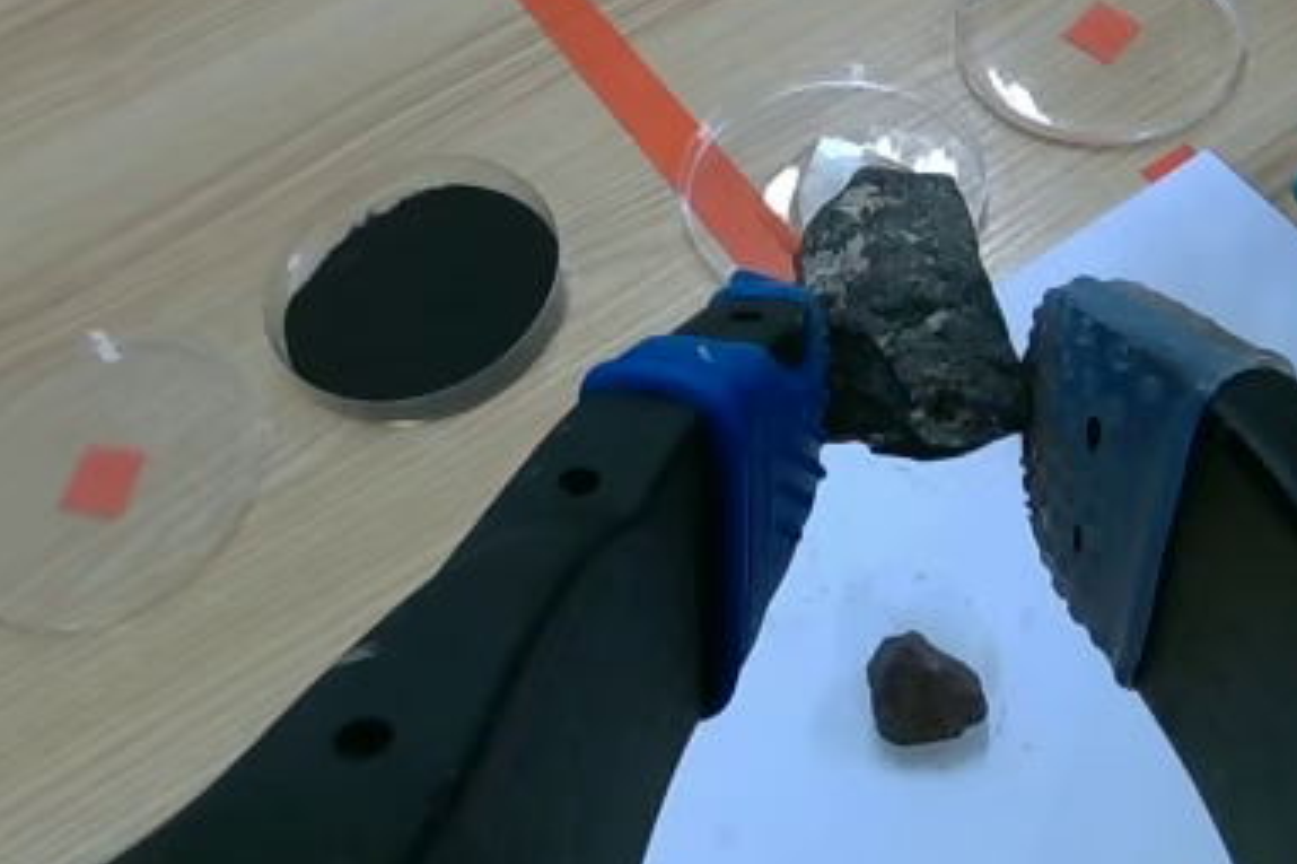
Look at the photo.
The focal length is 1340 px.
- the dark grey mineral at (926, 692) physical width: 1.0 in.
